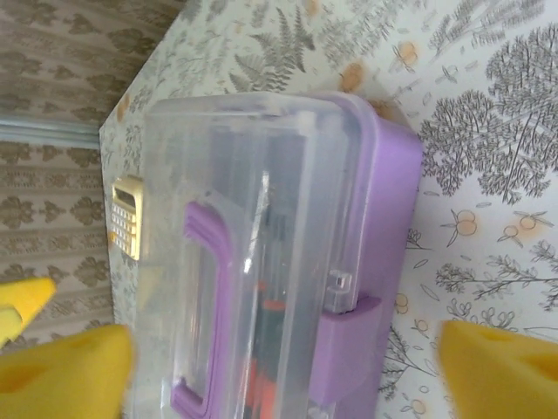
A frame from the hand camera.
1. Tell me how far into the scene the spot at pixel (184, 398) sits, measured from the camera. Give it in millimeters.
204 millimeters.
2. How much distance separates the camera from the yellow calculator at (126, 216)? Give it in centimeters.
56.1 centimeters.
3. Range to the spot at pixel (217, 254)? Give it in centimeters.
17.3 centimeters.
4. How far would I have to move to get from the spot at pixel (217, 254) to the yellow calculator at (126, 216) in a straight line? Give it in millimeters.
448 millimeters.
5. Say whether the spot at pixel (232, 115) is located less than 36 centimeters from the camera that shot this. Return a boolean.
True
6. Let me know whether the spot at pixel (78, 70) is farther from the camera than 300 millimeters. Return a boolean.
True
